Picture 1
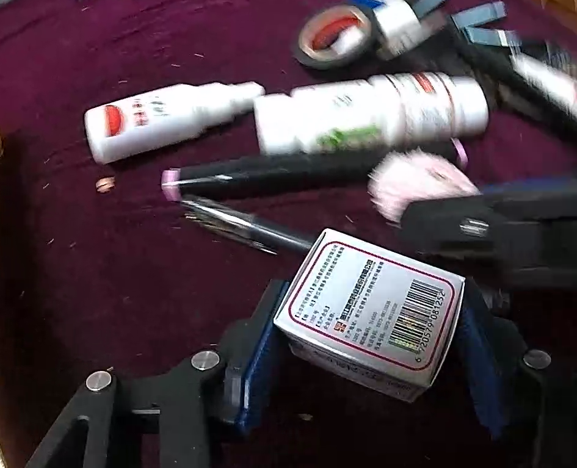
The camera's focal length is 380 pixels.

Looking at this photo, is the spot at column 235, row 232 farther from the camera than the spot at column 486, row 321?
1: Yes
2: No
1
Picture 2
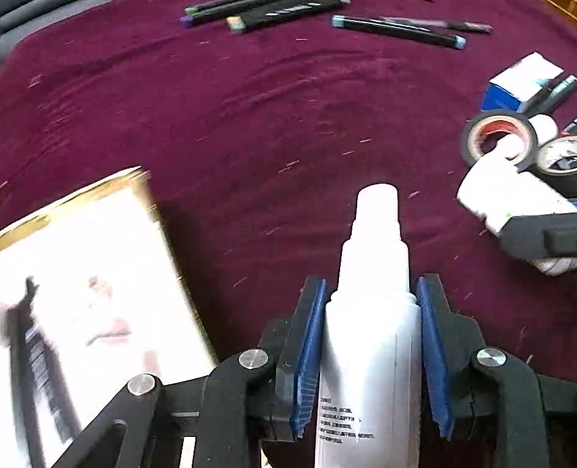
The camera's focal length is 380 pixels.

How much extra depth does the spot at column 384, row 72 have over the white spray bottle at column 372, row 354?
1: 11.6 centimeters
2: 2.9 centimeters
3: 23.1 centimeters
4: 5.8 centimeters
3
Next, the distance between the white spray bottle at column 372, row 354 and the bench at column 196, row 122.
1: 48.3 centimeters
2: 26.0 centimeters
2
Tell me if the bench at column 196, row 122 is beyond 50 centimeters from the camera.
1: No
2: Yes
1
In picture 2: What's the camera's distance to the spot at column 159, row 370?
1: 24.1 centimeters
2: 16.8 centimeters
2
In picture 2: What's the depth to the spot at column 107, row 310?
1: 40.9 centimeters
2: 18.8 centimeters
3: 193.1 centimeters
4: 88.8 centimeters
2
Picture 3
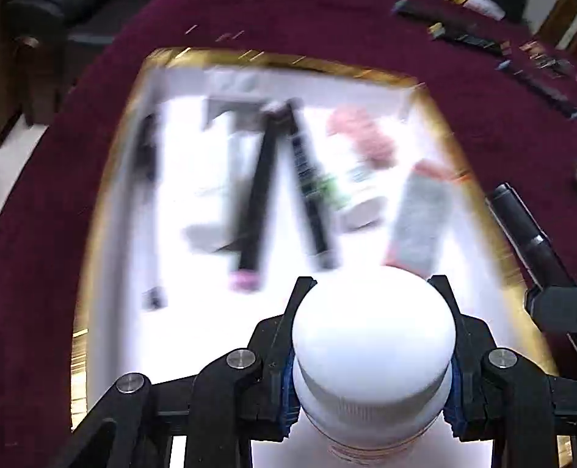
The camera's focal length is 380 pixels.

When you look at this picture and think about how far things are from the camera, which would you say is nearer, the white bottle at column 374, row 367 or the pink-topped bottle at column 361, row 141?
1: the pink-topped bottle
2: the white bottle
2
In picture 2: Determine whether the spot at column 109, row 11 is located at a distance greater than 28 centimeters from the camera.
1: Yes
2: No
1
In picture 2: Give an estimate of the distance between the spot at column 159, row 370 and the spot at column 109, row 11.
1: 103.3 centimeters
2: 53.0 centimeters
2
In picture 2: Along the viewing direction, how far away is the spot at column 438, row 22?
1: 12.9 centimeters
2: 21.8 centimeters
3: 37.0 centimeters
3
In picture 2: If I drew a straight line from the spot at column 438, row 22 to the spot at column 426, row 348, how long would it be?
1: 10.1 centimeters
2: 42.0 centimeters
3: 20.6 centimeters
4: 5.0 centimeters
2
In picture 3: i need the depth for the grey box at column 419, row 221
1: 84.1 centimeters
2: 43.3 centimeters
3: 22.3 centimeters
3
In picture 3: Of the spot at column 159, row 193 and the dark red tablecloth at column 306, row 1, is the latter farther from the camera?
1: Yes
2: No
1
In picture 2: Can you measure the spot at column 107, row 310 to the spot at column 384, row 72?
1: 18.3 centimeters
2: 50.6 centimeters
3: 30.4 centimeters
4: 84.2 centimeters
3
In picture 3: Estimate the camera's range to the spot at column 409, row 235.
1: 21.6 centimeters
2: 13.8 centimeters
1
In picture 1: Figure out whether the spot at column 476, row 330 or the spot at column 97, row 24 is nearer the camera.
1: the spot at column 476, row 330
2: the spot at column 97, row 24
1
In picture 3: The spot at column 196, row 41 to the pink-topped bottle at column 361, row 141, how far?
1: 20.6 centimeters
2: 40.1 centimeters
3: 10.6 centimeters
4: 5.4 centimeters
1
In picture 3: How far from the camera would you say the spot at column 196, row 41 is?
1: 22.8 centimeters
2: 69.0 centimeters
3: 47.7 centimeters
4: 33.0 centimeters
4
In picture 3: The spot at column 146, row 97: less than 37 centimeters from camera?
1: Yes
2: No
1
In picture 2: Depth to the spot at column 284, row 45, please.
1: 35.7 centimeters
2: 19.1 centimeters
1
